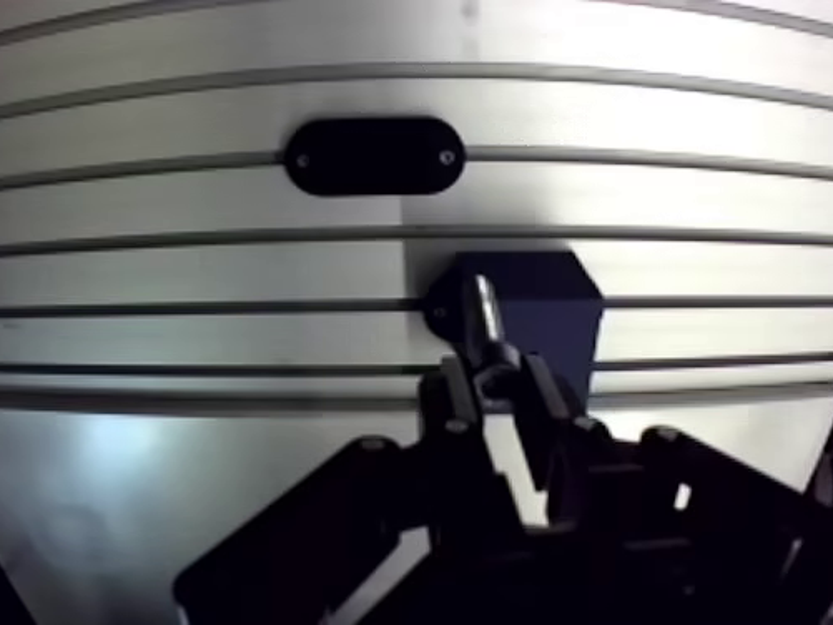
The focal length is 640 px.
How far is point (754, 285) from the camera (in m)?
0.397
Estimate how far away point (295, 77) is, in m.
0.352
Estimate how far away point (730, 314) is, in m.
0.409
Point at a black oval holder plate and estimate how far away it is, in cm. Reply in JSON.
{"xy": [353, 155], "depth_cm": 35.8}
